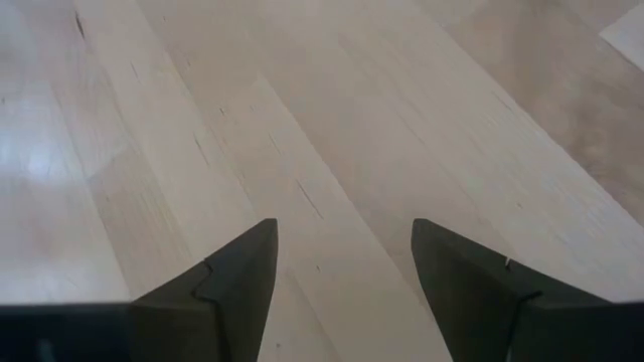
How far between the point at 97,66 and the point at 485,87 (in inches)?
10.33

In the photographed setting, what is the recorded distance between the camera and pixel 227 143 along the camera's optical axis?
0.636 ft

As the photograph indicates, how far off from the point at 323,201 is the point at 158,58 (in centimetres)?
15.7

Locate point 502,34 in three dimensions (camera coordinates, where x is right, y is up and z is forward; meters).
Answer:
(0.090, 0.072, 0.161)

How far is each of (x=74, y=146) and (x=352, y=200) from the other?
204 millimetres

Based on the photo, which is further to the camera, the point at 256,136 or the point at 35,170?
the point at 35,170

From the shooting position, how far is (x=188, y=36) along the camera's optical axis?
0.724 feet

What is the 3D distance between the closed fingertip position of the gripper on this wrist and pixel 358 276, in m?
0.056

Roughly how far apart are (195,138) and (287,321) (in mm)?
120

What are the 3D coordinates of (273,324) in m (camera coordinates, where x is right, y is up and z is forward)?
(-0.024, -0.072, 0.164)

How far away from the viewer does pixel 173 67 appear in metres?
0.219

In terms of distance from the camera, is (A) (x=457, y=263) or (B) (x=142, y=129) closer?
(A) (x=457, y=263)

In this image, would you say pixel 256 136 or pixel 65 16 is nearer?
pixel 256 136

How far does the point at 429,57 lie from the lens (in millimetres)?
170

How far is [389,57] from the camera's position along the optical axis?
17.6 centimetres

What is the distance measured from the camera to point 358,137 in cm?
17.2

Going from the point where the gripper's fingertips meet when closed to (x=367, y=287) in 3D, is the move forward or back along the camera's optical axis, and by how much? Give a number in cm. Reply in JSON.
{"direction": "forward", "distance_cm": 4.6}

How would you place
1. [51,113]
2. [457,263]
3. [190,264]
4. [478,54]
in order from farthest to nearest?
1. [51,113]
2. [190,264]
3. [478,54]
4. [457,263]

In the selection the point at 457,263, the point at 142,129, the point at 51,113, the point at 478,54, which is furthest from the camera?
the point at 51,113

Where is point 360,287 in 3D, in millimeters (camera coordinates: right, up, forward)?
(19, -51, 156)

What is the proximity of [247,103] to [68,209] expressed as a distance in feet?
0.474

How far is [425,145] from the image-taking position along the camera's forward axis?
0.161m

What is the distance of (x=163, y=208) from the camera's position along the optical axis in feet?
0.649

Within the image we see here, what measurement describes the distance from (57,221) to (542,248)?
285 millimetres

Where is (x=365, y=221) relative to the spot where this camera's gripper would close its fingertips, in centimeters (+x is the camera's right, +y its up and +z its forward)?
(1.2, -0.2, 5.3)

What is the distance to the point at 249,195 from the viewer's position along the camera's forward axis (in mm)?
183

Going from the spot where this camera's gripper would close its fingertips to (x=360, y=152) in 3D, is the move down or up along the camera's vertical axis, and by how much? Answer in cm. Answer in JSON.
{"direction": "up", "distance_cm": 3.3}
